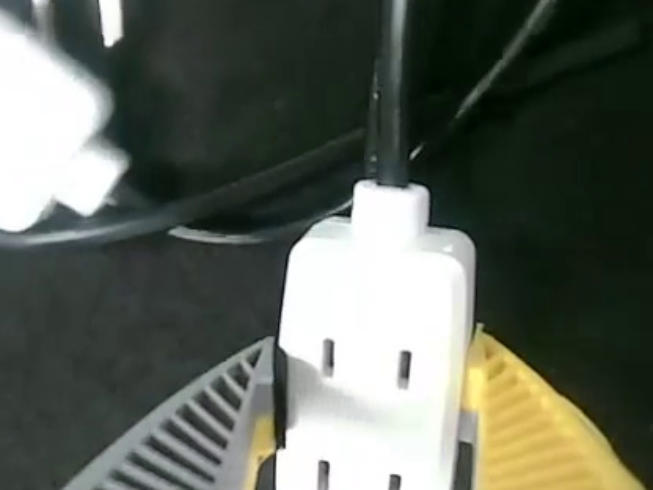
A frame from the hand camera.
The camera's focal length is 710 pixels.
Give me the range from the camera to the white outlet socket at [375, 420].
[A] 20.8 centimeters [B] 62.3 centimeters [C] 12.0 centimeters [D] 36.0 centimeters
C
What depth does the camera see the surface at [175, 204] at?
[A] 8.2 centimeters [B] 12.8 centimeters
B
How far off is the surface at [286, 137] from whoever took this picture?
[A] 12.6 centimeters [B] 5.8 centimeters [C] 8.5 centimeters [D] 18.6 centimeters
A
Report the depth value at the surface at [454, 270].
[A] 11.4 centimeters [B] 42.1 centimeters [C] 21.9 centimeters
A
